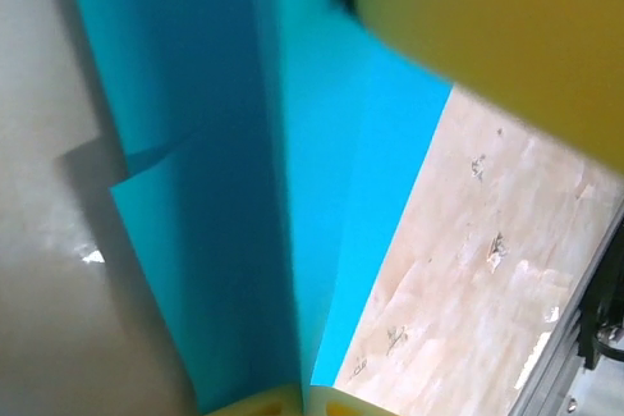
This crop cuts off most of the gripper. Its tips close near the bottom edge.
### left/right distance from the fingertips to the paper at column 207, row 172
14 millimetres left

